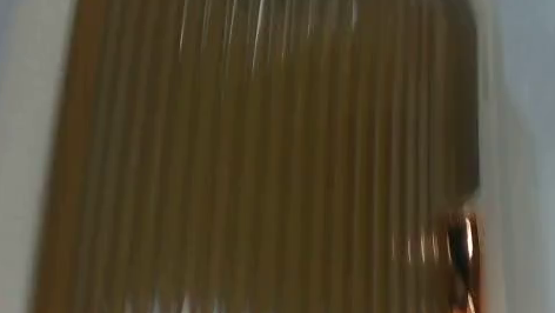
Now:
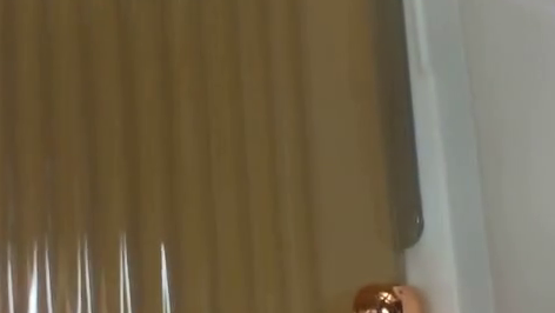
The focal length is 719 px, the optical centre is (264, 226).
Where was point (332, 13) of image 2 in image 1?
[437, 84]
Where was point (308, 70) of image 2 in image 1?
[425, 111]
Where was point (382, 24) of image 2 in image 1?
[464, 97]
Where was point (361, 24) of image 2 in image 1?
[452, 94]
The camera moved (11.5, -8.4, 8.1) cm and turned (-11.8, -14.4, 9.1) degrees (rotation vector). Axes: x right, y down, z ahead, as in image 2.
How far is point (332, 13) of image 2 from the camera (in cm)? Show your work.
In image 1: (437, 84)
Lens distortion: small
With the camera's turn undone = (437, 84) rotated by (11.8, 14.4, -9.1) degrees = (623, -150)
Parallax in x = 623 − 332 = 291 px
Pixels from centre = 623 − 264 = 359 px
Depth = (focal length × move right − pixels from centre × move ahead) ÷ parallax = (719 × 11.5 − 359 × 8.1) ÷ 291 = (8268.5 − 2907.9) ÷ 291 = 5360.6 ÷ 291 = 18.4 cm
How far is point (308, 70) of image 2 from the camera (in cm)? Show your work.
In image 1: (425, 111)
Lens distortion: small
With the camera's turn undone = (425, 111) rotated by (11.8, 14.4, -9.1) degrees = (611, -112)
Parallax in x = 611 − 308 = 303 px
Pixels from centre = 611 − 264 = 347 px
Depth = (focal length × move right − pixels from centre × move ahead) ÷ parallax = (719 × 11.5 − 347 × 8.1) ÷ 303 = (8268.5 − 2810.7) ÷ 303 = 5457.8 ÷ 303 = 18.0 cm
